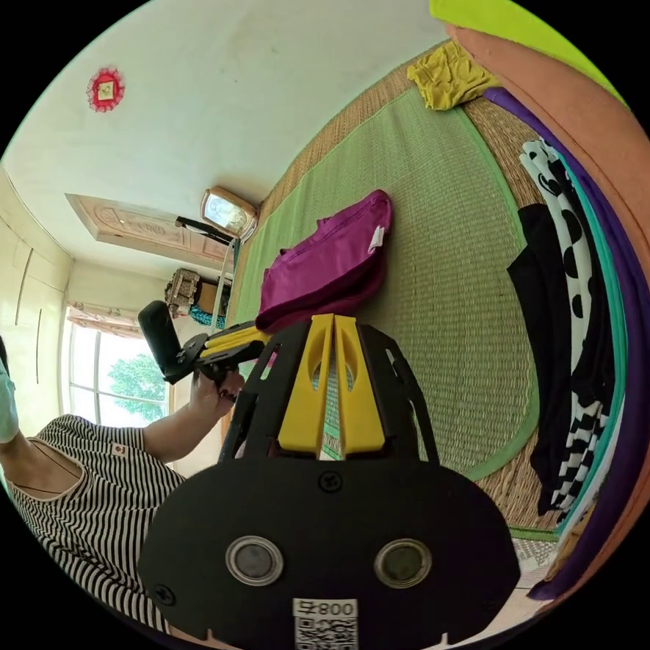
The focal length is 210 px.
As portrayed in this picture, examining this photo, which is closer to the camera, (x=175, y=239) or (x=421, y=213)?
(x=421, y=213)

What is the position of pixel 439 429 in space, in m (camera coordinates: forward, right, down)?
(0.174, 0.115, 0.106)

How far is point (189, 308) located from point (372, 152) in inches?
110.15

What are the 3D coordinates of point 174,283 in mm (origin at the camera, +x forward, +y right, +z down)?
(2172, -1900, -516)

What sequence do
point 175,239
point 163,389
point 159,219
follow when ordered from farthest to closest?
point 163,389 > point 175,239 > point 159,219

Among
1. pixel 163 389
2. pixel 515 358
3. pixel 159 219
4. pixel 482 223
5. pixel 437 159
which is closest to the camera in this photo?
pixel 515 358

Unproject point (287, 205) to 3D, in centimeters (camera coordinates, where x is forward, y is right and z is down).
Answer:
(71.8, -14.9, -46.4)

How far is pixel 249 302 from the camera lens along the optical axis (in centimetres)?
89.4

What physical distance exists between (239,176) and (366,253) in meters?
1.025

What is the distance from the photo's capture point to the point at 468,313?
176mm

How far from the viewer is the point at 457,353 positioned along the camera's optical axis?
0.179 meters

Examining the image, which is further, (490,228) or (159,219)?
(159,219)

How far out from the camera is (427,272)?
22.3 centimetres

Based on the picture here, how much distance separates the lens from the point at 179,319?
279.3cm

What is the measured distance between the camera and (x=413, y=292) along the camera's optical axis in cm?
23.5

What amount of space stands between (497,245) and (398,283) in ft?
0.432

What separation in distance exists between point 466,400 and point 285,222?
0.750 m

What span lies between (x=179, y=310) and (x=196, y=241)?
1020 mm

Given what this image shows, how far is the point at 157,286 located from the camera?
259.6cm

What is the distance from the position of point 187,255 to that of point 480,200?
2663mm

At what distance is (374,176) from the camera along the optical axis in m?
0.329

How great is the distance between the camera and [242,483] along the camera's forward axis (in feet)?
0.142

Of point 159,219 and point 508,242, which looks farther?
point 159,219
